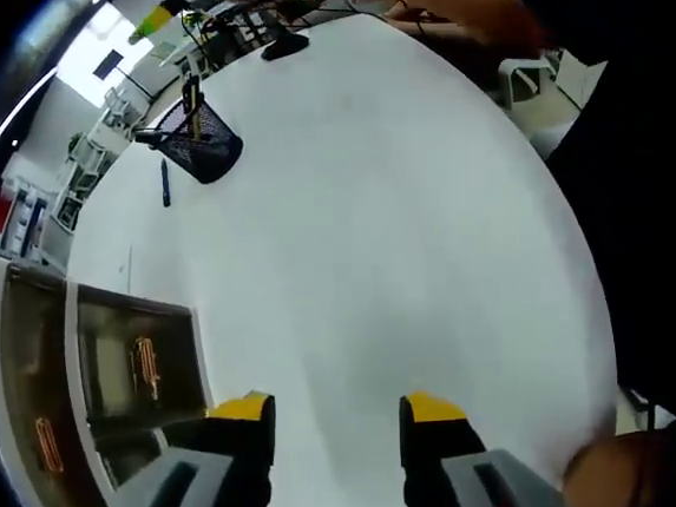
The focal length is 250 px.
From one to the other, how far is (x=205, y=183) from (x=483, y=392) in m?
0.41

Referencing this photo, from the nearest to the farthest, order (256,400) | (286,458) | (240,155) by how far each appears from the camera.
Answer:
(256,400) → (286,458) → (240,155)

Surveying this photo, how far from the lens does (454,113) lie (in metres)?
0.24

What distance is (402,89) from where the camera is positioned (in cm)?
27.9

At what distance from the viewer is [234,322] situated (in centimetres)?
23.5

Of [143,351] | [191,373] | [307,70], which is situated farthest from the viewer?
[307,70]

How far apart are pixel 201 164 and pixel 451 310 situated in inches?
12.94

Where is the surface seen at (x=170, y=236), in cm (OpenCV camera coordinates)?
(-24.7, -3.2, 30.8)

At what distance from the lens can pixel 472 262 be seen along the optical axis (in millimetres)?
192

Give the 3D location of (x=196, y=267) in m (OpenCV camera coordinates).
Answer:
(-0.175, 0.013, 0.273)

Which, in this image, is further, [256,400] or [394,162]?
[394,162]

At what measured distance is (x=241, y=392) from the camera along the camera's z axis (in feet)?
0.69

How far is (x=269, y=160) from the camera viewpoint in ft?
0.96

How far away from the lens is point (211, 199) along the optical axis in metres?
0.30

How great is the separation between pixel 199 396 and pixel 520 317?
0.32 metres

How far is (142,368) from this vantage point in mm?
147

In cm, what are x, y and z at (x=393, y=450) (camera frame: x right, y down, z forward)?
(4.8, 16.6, 15.8)

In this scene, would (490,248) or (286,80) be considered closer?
(490,248)

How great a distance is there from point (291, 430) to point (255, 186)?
270mm

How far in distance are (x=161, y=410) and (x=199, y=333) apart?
105 mm

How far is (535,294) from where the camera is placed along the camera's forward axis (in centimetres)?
16.7

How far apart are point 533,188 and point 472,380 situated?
0.657ft
